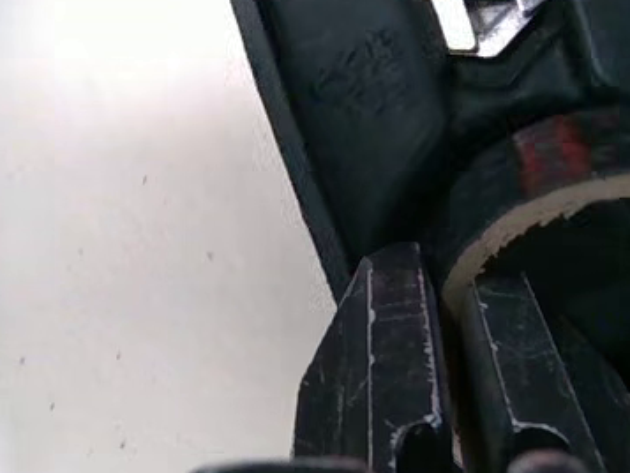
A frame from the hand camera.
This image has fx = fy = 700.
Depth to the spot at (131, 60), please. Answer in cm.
13.3 centimetres.
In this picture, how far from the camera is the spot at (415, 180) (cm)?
10.5 centimetres.
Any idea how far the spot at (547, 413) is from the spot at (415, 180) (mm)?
49 millimetres.
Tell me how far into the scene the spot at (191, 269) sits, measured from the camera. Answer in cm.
13.0 centimetres.
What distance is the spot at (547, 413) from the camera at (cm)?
6.4 centimetres.
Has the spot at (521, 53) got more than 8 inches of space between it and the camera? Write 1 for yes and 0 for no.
0
